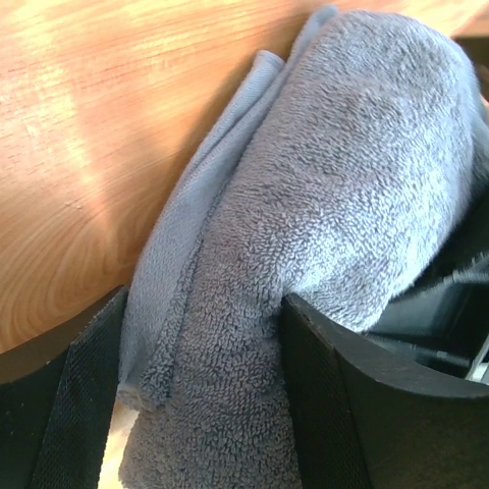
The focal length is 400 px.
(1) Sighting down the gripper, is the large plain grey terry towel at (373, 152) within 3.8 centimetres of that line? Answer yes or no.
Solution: no
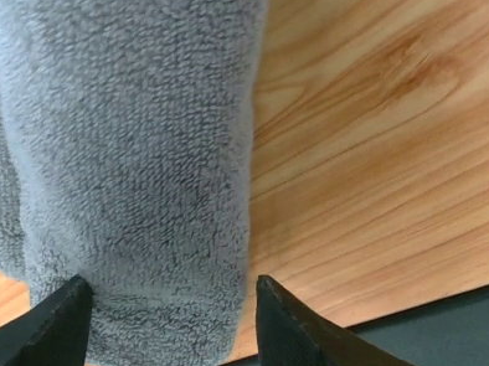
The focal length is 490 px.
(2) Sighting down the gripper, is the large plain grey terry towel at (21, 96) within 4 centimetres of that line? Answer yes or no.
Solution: no
